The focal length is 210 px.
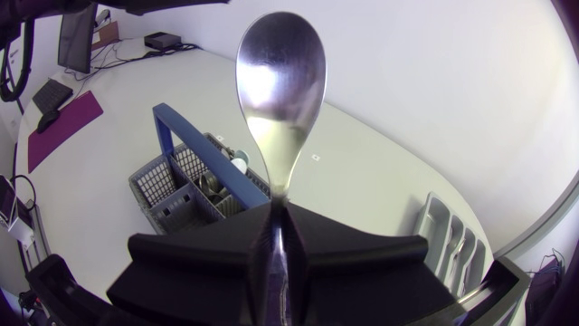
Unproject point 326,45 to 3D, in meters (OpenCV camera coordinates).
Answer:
(0.145, -0.345, 0.590)

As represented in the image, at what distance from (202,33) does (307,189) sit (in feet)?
2.861

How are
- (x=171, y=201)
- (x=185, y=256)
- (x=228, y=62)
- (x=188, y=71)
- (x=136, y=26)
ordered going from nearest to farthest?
(x=185, y=256), (x=171, y=201), (x=188, y=71), (x=228, y=62), (x=136, y=26)

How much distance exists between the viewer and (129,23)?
3.685 feet

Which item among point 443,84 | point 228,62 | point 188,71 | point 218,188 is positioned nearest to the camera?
point 218,188

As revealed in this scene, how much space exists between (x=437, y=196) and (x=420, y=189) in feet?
0.289

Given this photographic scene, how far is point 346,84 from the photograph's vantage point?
2.063ft

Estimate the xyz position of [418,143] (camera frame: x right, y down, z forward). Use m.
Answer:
(0.463, -0.031, 0.583)

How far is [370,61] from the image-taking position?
0.541 meters

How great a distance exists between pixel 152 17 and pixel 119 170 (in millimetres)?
1200

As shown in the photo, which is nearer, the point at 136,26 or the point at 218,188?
the point at 218,188

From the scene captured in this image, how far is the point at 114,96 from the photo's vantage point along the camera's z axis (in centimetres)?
51.9

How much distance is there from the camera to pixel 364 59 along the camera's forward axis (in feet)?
1.806

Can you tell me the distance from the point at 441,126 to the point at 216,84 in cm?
75.6

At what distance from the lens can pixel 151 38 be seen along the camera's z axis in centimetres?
80.9

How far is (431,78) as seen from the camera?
0.457 metres

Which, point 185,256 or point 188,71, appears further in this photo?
point 188,71

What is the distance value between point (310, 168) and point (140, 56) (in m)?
0.951

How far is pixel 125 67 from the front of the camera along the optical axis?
0.664 meters

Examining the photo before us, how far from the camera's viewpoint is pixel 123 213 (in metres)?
0.293

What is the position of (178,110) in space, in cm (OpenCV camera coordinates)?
(-28.9, -11.8, 52.1)

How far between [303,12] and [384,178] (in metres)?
0.566

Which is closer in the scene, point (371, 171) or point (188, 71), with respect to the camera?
point (371, 171)
